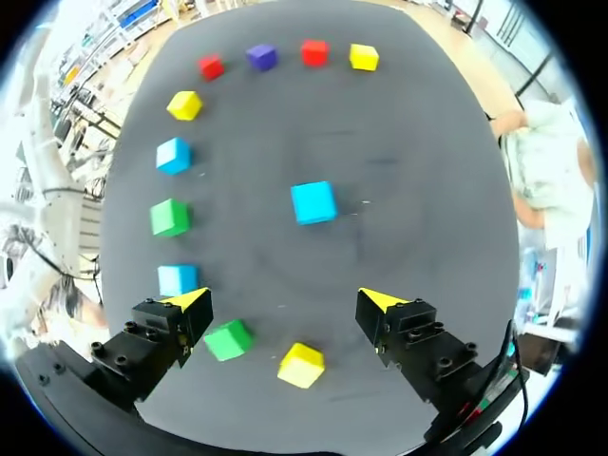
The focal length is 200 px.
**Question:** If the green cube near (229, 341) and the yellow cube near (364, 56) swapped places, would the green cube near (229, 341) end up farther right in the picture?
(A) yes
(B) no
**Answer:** A

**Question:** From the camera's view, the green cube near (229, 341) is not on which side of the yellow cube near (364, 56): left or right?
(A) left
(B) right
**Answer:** B

